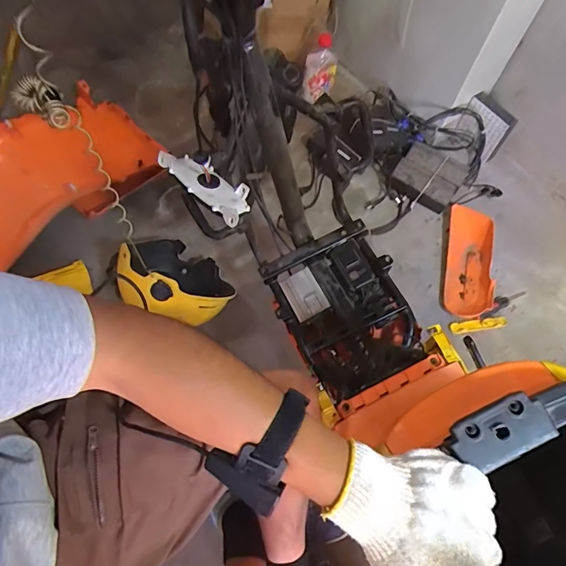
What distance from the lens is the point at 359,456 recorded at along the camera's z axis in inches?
12.77

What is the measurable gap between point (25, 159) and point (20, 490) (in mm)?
789

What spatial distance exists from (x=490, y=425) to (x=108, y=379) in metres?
0.307

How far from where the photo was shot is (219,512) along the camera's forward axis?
2.413 ft

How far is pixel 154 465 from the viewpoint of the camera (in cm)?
48.2

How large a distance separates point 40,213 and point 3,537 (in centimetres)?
79.0

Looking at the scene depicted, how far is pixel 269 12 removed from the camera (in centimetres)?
108.4

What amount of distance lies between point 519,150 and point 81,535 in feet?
4.556

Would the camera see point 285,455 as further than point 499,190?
No

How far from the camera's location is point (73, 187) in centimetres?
90.4

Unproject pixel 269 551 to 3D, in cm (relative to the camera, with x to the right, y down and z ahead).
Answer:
(-2.1, 41.6, 64.4)

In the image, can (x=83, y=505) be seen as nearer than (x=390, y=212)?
Yes

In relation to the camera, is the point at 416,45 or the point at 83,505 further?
the point at 416,45

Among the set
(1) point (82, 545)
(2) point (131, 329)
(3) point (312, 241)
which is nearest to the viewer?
(2) point (131, 329)

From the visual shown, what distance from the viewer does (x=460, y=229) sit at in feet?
3.695

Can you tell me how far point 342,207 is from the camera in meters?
0.839

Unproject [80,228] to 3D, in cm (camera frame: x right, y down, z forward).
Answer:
(-49.6, -13.3, 101.8)

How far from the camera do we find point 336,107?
0.677m

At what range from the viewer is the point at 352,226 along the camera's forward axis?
0.822m

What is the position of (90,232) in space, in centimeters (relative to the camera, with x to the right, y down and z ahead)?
(-46.7, -12.3, 100.9)

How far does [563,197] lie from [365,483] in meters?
1.234

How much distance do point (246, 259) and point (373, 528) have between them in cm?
77.9

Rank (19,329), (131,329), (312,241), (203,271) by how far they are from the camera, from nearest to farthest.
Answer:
(19,329)
(131,329)
(312,241)
(203,271)
